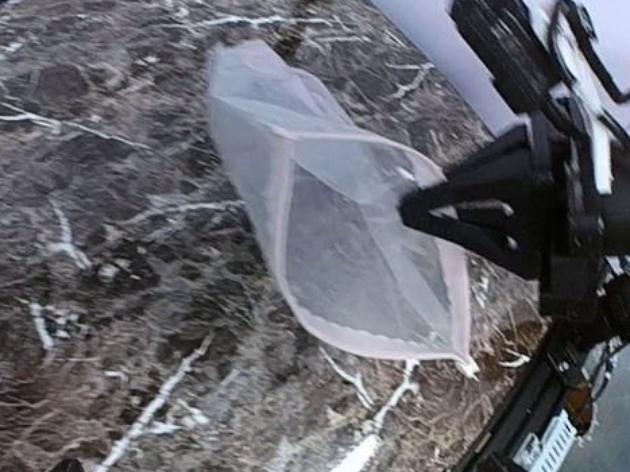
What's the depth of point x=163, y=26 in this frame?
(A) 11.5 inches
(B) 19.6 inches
B
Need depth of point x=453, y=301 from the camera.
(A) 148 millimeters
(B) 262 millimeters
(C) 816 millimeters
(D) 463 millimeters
B
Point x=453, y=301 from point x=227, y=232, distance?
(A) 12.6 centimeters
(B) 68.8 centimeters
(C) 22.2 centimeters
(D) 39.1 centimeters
C
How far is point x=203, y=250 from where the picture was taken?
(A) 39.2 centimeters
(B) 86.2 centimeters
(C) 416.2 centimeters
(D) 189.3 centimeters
A
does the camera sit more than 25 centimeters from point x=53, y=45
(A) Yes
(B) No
A
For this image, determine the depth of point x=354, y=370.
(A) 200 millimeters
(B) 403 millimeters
B
